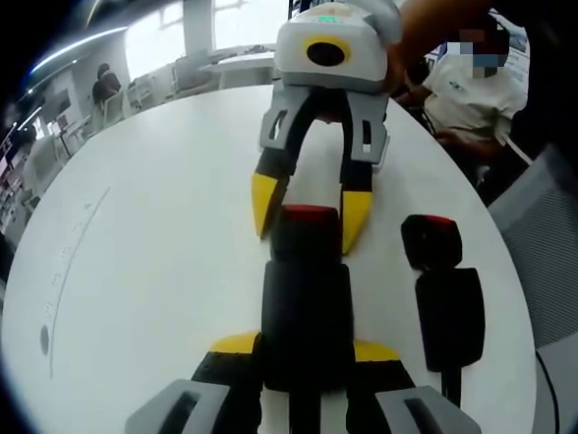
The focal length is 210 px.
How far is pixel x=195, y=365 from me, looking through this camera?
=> It's about 0.102 m away.
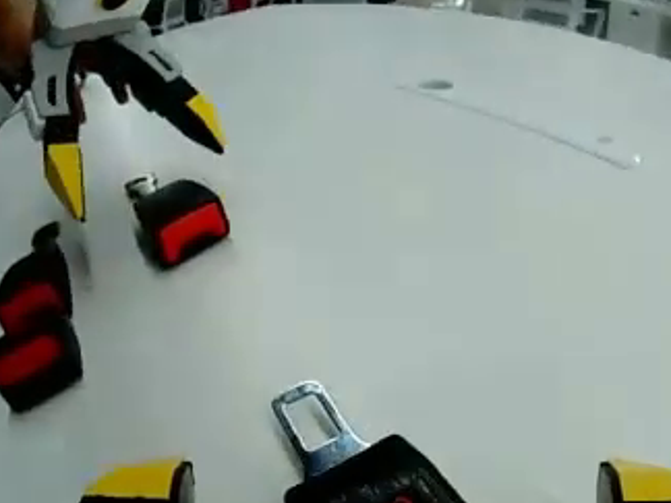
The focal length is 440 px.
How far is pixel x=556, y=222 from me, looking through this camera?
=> It's about 0.253 m away.
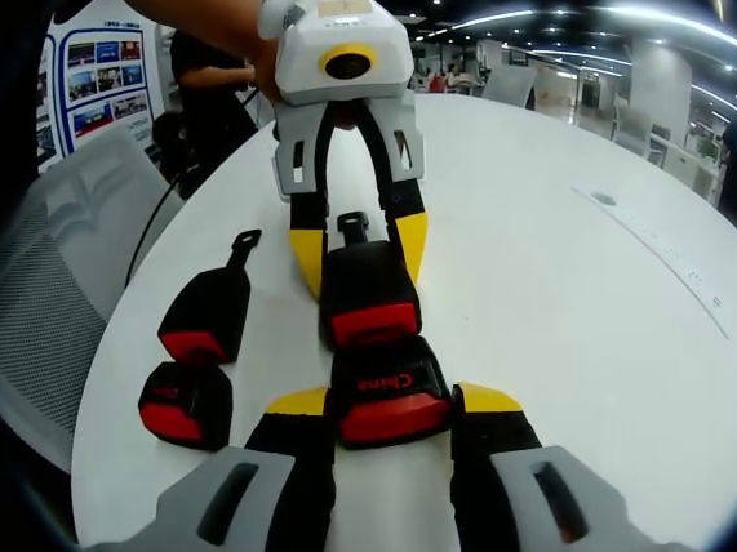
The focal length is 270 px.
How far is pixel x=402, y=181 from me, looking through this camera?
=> It's about 0.163 m away.
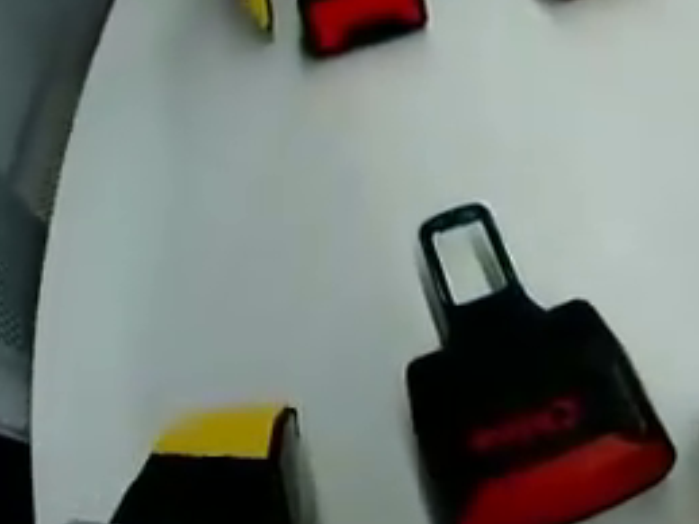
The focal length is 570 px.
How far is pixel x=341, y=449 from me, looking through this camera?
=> It's about 0.148 m away.
